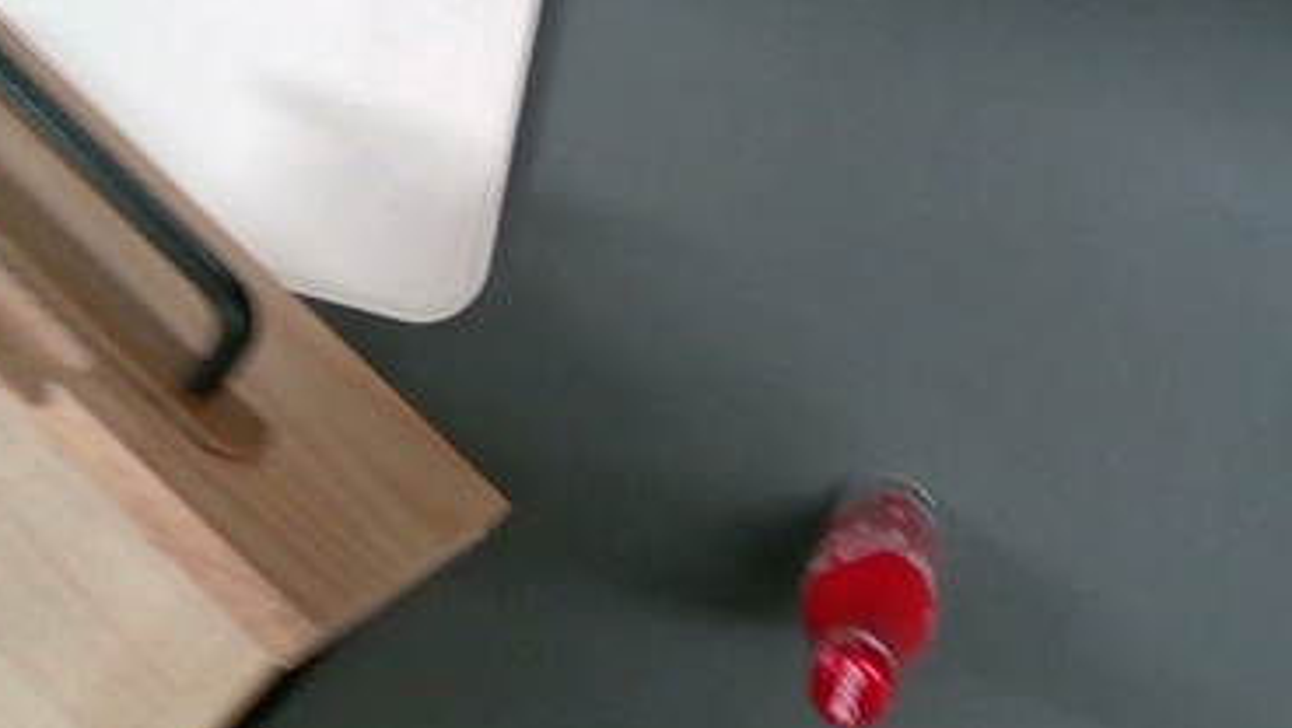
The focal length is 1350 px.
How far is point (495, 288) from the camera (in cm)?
64.0
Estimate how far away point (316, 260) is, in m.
0.646
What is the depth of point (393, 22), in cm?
62.5
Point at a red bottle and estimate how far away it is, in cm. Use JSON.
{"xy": [873, 575], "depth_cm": 51.0}
